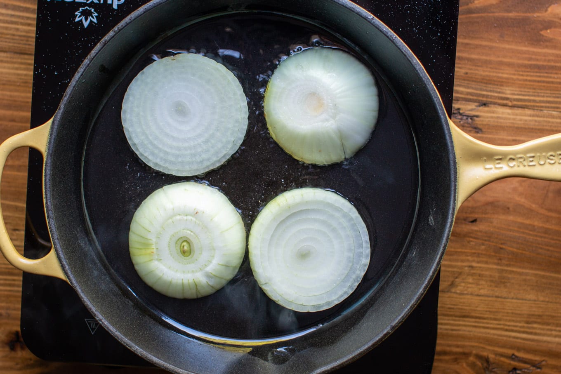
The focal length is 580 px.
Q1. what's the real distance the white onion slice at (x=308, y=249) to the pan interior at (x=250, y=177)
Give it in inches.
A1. 2.4 in

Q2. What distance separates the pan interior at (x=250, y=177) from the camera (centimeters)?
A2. 38.0 cm

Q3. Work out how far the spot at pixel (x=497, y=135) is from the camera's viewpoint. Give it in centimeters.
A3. 38.3 cm

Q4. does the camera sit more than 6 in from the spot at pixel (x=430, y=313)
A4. yes

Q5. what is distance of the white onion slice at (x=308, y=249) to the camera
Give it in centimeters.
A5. 38.0 cm

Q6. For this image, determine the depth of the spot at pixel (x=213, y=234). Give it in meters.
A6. 0.370 m

